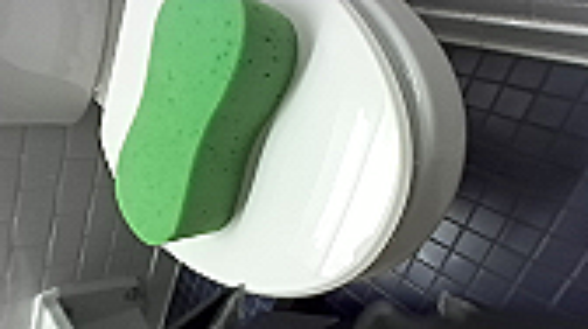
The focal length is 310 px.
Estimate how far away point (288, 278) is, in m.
0.264
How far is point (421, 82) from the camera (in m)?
0.215
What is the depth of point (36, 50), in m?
0.467
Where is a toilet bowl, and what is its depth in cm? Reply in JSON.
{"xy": [351, 180], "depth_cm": 22.9}
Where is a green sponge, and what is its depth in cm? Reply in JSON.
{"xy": [222, 61], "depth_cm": 21.9}
